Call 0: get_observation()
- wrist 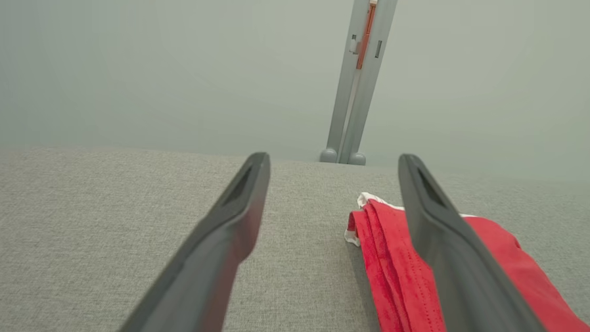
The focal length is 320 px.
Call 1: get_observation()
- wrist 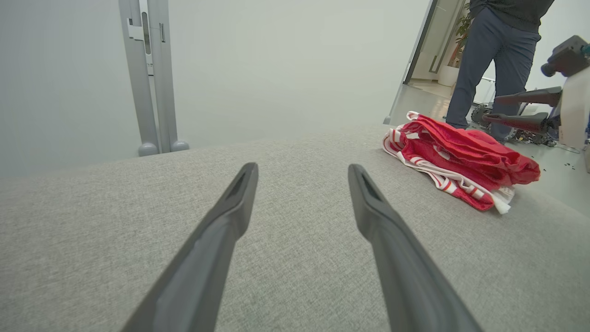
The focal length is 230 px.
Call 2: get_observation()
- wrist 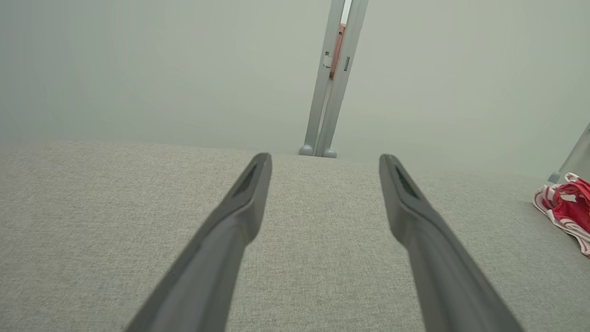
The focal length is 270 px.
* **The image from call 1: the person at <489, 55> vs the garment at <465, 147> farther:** the person
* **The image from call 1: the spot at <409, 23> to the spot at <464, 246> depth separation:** 0.641 m
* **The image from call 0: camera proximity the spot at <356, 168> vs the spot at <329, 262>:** the spot at <329, 262>
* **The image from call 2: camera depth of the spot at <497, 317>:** 0.052 m
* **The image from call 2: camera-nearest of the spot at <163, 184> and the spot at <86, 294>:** the spot at <86, 294>
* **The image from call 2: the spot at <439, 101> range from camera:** 0.725 m
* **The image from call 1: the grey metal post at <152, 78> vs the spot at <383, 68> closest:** the grey metal post at <152, 78>
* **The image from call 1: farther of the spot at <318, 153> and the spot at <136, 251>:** the spot at <318, 153>
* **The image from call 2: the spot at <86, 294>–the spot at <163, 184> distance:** 0.137 m
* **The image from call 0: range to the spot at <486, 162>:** 0.789 m
